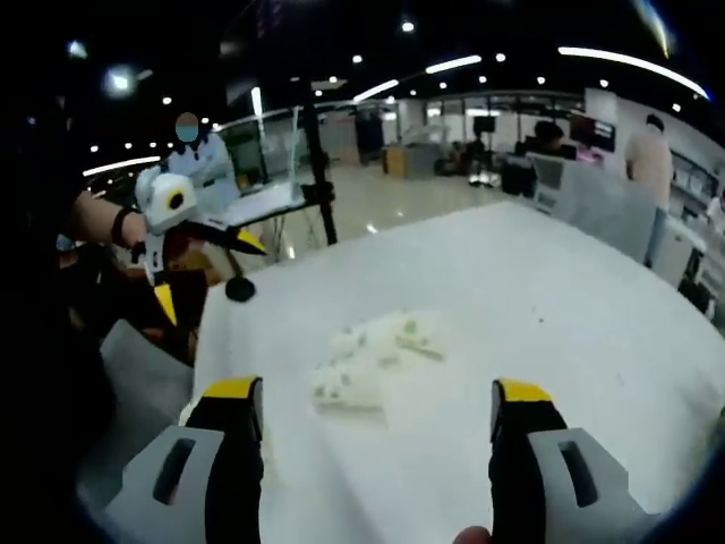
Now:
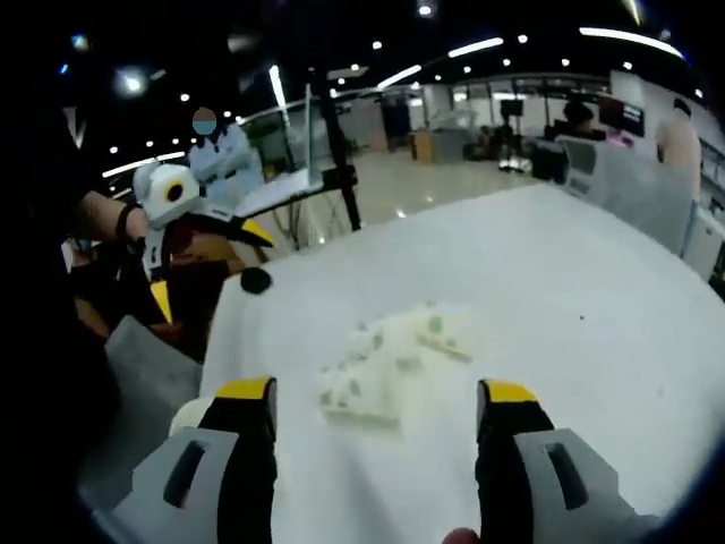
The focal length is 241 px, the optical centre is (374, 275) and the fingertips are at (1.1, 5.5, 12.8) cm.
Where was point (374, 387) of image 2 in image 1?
[362, 380]
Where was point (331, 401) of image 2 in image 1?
[324, 394]
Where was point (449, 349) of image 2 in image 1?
[423, 348]
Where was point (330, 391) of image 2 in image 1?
[323, 385]
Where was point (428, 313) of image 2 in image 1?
[405, 318]
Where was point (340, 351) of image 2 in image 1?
[326, 353]
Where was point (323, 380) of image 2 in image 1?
[316, 375]
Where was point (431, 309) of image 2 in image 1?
[407, 315]
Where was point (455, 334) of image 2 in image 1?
[430, 335]
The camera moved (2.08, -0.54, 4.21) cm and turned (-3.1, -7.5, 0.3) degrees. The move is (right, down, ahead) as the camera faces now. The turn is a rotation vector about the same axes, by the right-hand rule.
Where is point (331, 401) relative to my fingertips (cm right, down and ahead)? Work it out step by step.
Same point in image 1: (324, 394)
Lens distortion: large, but it has little effect on this depth
Corrected for the turn = (324, 394) rotated by (3.1, 7.5, -0.3) degrees = (358, 376)
Shift in x = 358 - 331 = 27 px
Pixels from centre = 358 - 374 = -16 px
Depth = (focal length × move right - pixels from centre × move ahead) / shift = (241 × 2.08 - (-16) × 4.21) / 27 = (501.28 - (-67.36)) / 27 = 568.64 / 27 = 21.1 cm
Right of the camera ≈ -4.3 cm
Down from the camera ≈ 12.5 cm
From the fingertips = (right, down, depth) - fingertips = (-4.3, 12.5, 21.1) - (1.1, 5.5, 12.8) = (-5.4, 7.0, 8.3) cm
Between the fingers? no
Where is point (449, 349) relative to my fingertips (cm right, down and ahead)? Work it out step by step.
Same point in image 1: (423, 348)
Lens distortion: too large to triangulate
Depth by eye ≈ 26.4 cm
Right of the camera ≈ 8.7 cm
Down from the camera ≈ 8.7 cm
From the fingertips = (right, down, depth) - fingertips = (8.7, 8.7, 26.4) - (1.1, 5.5, 12.8) = (7.6, 3.2, 13.6) cm
Between the fingers? no
